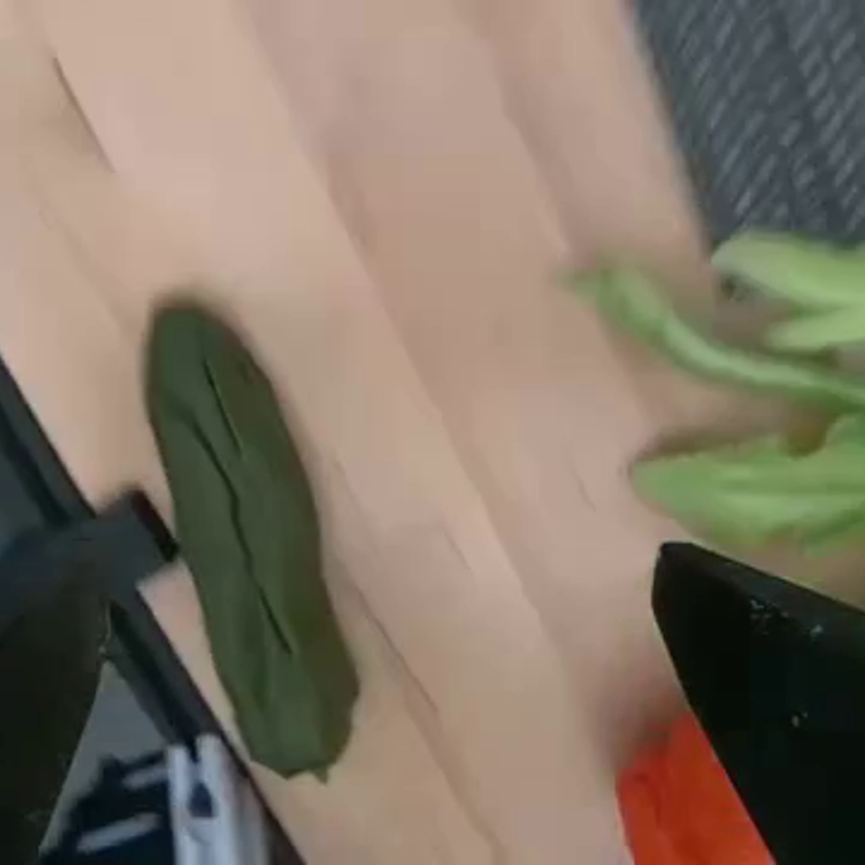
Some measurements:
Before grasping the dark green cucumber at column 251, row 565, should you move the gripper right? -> No.
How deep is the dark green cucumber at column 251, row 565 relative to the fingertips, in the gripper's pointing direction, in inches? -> 3.1in.
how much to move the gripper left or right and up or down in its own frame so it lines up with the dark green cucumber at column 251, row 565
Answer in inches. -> Left: 1.2in / down: 1.8in.
